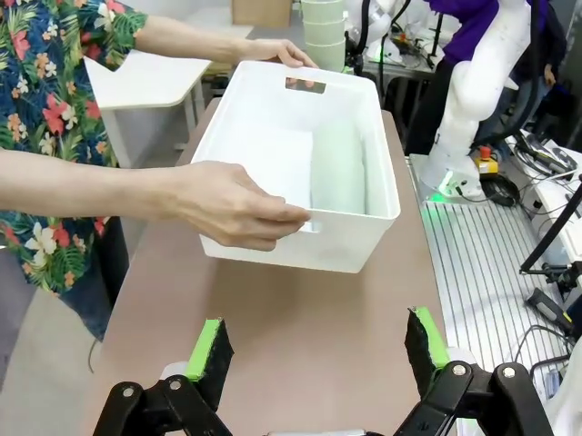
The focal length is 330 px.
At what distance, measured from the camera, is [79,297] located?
67.3 centimetres

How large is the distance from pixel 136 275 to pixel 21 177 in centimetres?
35.0

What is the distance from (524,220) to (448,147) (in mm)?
390

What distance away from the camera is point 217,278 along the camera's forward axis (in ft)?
1.951

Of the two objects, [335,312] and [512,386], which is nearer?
[512,386]

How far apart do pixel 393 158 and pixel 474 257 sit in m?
0.359

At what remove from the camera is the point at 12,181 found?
267 mm

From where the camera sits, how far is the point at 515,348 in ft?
2.082

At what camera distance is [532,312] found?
2.295ft

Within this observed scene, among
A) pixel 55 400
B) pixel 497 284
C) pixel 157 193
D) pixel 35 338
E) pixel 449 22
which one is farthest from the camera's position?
pixel 449 22

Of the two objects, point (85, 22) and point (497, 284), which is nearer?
point (85, 22)

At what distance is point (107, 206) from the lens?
29.9 centimetres

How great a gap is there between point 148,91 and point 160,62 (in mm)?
344

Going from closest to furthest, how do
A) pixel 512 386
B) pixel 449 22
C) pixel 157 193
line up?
pixel 512 386 → pixel 157 193 → pixel 449 22

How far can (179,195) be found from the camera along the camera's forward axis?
0.975ft

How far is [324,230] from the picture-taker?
391 millimetres

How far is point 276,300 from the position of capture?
0.570 metres

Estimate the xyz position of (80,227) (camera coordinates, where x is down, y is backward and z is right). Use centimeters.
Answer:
(0.7, -58.5, -44.1)

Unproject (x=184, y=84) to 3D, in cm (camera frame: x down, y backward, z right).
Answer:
(-54.2, -115.7, -42.4)

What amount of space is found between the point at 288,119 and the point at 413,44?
80.56 inches

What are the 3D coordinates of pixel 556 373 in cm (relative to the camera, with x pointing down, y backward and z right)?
(36.8, -55.8, 64.6)

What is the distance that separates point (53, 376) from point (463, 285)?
5.916ft
